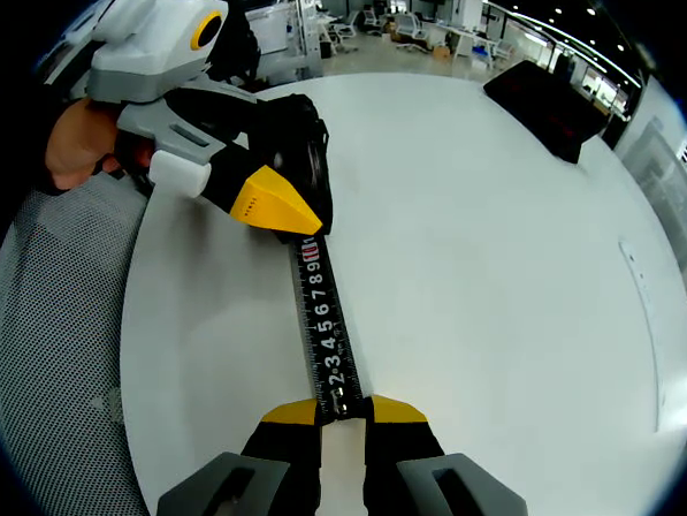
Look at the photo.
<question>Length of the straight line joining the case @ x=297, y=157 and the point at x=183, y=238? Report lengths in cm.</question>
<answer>13.9 cm</answer>
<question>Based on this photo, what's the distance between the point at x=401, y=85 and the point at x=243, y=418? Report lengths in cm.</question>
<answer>46.6 cm</answer>
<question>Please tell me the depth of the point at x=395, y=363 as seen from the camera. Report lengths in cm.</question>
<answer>13.1 cm</answer>
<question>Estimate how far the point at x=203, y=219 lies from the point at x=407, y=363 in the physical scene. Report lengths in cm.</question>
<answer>20.8 cm</answer>
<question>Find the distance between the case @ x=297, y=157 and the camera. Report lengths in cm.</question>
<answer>13.3 cm</answer>
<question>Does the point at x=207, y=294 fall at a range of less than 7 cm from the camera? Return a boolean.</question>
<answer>false</answer>
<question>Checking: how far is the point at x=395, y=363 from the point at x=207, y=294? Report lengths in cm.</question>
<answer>14.0 cm</answer>
